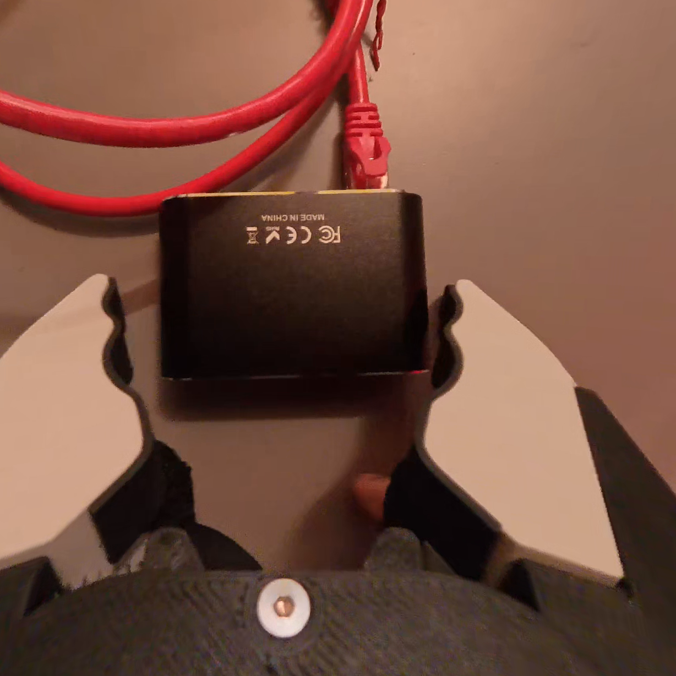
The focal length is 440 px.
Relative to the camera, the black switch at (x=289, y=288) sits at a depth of 4.6 in.
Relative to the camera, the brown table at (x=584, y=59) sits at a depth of 6.0 in.
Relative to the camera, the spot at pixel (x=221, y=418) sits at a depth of 5.4 in.
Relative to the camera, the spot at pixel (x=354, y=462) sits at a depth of 5.7 in.
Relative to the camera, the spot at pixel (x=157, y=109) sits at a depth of 5.2 in.
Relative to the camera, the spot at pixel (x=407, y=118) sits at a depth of 5.7 in.
